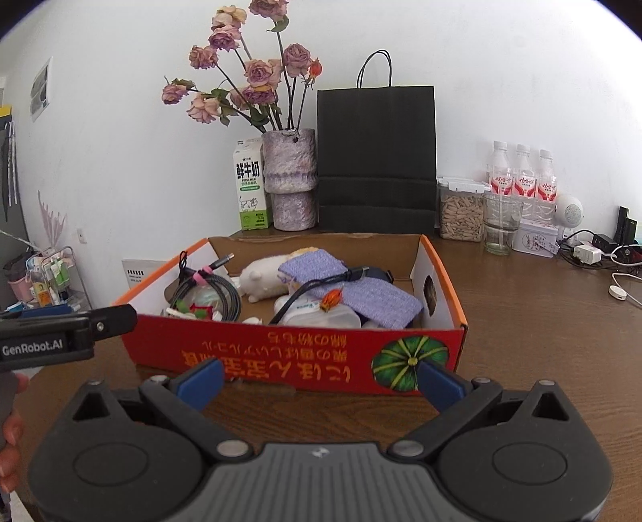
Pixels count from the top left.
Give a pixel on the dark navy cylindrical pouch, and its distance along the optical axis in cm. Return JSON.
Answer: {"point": null, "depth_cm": null}
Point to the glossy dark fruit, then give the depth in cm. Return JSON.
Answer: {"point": null, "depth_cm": null}
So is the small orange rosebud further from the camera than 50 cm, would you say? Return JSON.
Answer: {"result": false}
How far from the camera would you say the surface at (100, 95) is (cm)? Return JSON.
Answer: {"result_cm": 79}
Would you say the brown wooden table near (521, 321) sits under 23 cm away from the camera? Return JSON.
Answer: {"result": false}
